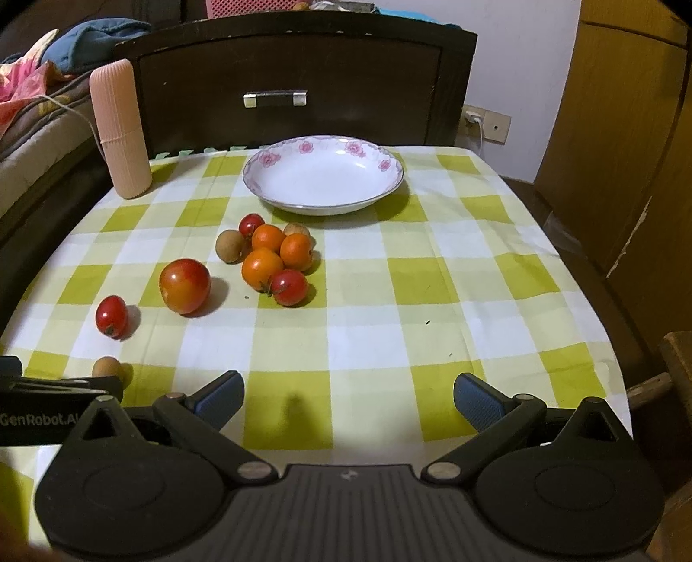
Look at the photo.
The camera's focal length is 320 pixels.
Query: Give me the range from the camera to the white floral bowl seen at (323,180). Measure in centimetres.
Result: 37.9
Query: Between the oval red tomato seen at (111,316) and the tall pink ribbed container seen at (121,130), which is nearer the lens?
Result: oval red tomato
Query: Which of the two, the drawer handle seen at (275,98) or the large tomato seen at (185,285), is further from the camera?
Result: drawer handle
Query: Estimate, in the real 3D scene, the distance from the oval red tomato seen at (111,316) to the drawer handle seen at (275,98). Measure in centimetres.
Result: 35.9
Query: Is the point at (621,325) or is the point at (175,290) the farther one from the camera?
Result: point at (621,325)
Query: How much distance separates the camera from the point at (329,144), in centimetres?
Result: 41.0
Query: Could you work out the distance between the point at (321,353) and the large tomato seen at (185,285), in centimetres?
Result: 11.5
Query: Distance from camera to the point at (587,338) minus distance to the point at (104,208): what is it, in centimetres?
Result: -10.1
